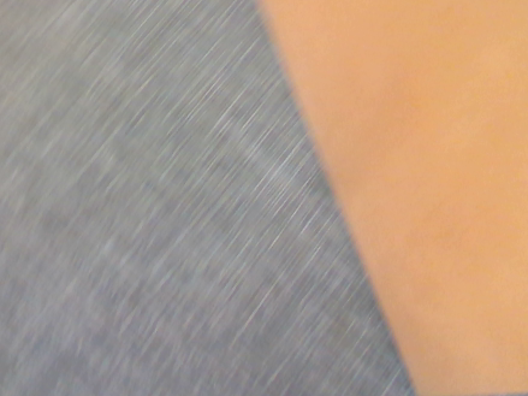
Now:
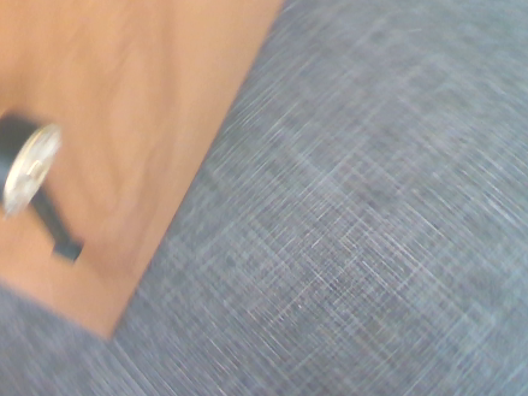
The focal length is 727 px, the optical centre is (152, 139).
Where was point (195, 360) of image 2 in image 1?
[163, 378]
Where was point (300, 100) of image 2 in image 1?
[244, 90]
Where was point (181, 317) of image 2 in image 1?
[143, 333]
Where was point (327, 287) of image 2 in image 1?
[293, 282]
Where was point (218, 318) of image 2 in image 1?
[182, 330]
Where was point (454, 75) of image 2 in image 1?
hidden
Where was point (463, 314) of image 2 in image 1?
hidden
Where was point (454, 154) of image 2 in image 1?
hidden
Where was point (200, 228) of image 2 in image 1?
[154, 235]
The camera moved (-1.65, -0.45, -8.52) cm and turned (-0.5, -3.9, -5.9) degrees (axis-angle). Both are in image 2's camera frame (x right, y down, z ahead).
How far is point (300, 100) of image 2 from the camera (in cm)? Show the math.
Match in image 1: (244, 90)
Lens distortion: small
Corrected for the turn = (244, 90) rotated by (0.5, 3.9, 5.9) degrees = (300, 95)
Disparity in y = 95 - 100 = -5 px, too small to triangulate
Estimated depth ~ 139.5 cm
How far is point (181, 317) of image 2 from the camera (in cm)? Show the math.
Match in image 1: (143, 333)
Lens distortion: small
Corrected for the turn = (143, 333) rotated by (0.5, 3.9, 5.9) degrees = (173, 327)
Disparity in y = 327 - 317 = 10 px
Pixels from centre = 327 - 139 = 188 px
Depth = (focal length * move down - pixels from centre * move ahead) / disparity = (727 * (-0.45) - 188 * (-8.52)) / 10 = (-327.15 - (-1601.76)) / 10 = 1274.61 / 10 = 127.5 cm
